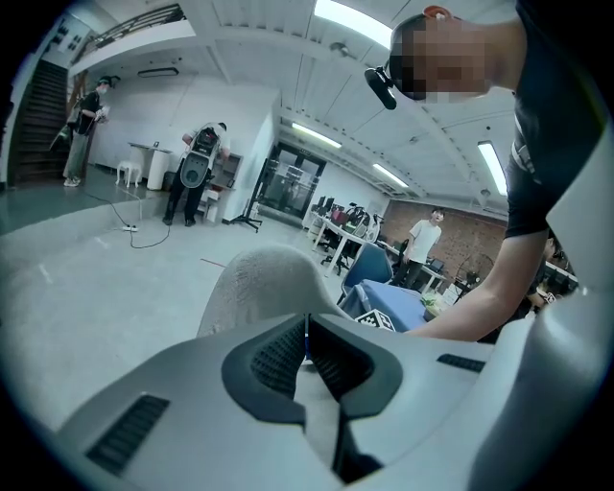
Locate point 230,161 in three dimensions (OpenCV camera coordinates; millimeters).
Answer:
(-1371, -1490, 2275)

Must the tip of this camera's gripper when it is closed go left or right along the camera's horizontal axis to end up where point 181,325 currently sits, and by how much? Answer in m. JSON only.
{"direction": "left", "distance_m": 0.832}

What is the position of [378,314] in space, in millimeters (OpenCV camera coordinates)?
(194, 191, 341)

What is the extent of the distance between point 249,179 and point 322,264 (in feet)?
8.277

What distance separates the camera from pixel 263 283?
0.321 metres

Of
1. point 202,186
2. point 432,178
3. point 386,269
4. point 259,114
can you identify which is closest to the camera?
point 386,269

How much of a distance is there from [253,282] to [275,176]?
464.1 centimetres

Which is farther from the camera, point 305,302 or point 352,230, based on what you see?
point 352,230

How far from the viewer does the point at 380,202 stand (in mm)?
4916

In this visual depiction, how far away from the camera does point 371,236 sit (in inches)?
85.84

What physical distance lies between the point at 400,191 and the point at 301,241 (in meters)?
3.883

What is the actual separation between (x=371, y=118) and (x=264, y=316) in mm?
3426

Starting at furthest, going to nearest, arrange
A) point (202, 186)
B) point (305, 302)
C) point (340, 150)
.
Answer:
point (340, 150) → point (202, 186) → point (305, 302)

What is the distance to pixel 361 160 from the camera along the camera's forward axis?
3.991 m

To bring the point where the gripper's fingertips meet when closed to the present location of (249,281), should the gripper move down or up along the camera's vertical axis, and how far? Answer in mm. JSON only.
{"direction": "down", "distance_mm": 29}

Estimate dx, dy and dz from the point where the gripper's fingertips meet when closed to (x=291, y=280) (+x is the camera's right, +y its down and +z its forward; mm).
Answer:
(-47, 47, 267)

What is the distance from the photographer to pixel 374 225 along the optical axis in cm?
219.0

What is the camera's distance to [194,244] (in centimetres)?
161.3

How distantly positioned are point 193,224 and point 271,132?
2.818 m

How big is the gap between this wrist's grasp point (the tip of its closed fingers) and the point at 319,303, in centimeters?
35.1

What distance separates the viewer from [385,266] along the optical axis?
123.4 cm

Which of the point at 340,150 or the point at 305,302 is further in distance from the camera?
the point at 340,150

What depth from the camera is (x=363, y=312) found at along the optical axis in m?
0.695

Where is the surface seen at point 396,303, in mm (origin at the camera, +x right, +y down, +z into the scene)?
(470, 315, 646)

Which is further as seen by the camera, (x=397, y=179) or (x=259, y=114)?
(x=397, y=179)

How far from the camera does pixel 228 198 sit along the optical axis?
8.374ft

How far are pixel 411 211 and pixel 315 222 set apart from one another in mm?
3402
